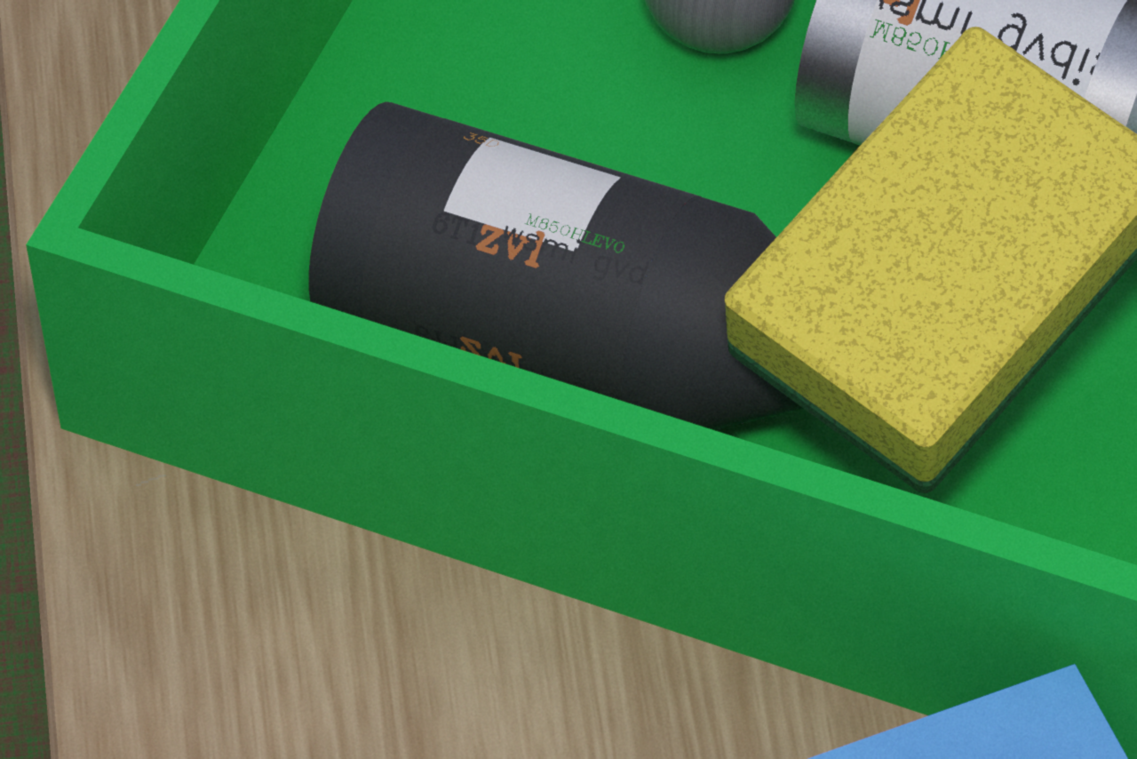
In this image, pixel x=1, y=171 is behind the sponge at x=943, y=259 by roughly 1.18m.
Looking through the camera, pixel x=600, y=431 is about 1.16m away.
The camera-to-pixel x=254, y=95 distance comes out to 1.29m.
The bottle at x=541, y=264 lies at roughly 1.22m from the camera.
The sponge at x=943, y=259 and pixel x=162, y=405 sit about 0.20m from each other.
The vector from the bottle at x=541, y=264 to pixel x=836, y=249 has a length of 0.08m.
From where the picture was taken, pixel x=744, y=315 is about 1.18m away.
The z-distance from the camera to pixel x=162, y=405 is 1.23m.
